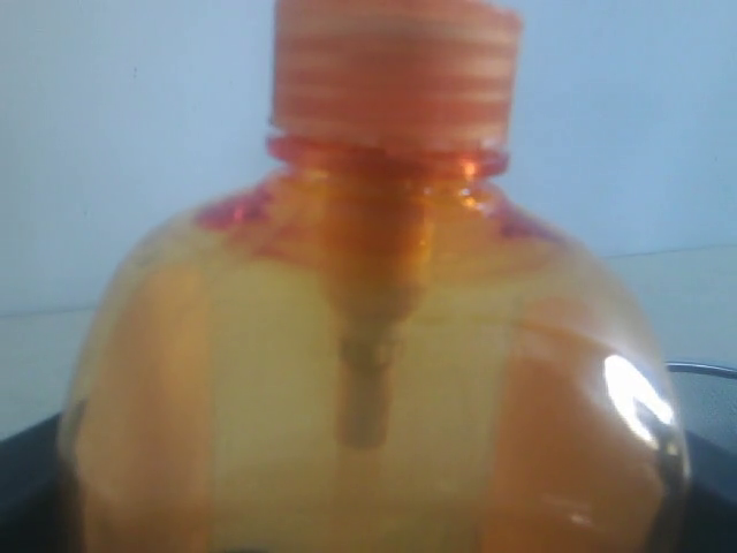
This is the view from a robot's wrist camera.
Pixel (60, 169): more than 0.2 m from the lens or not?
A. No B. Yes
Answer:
B.
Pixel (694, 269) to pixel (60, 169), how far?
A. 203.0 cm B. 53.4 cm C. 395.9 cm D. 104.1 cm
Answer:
B.
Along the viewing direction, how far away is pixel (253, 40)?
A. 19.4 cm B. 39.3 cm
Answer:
B.
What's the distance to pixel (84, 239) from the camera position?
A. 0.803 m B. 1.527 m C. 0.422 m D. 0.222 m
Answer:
C.
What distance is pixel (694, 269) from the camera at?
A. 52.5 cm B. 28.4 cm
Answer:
A.
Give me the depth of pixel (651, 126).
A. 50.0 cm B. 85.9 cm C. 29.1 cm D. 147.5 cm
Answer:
A.
